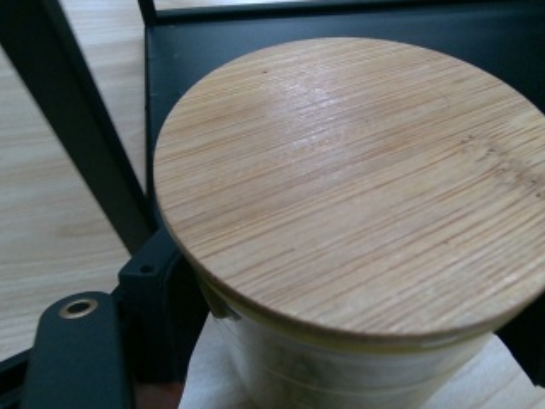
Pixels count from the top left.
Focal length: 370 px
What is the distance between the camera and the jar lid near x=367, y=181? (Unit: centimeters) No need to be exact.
Depth: 6 cm.
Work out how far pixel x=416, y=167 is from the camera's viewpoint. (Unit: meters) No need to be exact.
0.06 m from the camera.
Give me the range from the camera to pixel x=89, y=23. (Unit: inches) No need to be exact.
About 11 in.
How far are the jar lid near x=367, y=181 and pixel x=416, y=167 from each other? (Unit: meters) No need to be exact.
Looks like 0.01 m.
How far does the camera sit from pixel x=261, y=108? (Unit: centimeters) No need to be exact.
Maybe 7 cm.
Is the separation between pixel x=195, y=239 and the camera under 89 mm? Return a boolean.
true
